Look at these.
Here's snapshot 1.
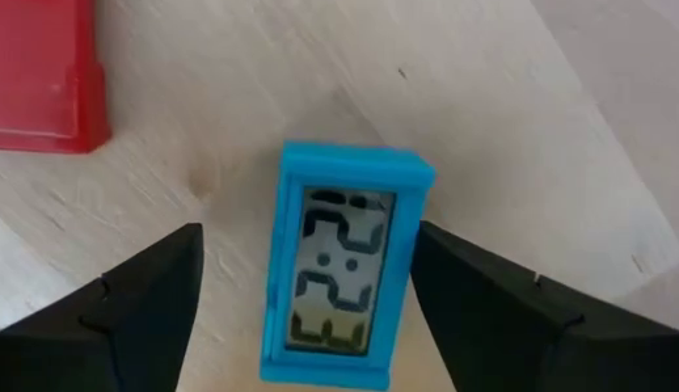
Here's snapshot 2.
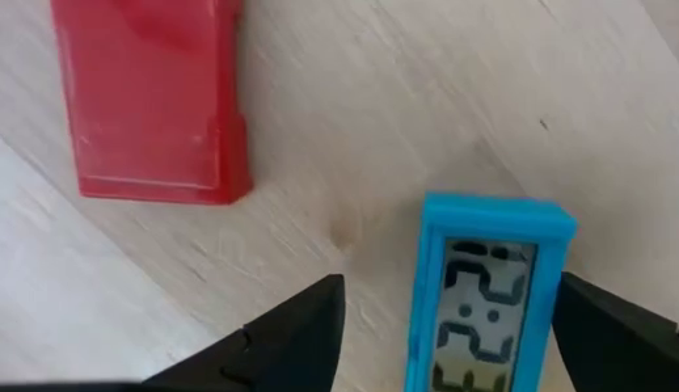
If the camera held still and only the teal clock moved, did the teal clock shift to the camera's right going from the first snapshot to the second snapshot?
yes
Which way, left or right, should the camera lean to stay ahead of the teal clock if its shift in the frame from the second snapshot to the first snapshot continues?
left
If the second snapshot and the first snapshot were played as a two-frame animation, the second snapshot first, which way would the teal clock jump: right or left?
left
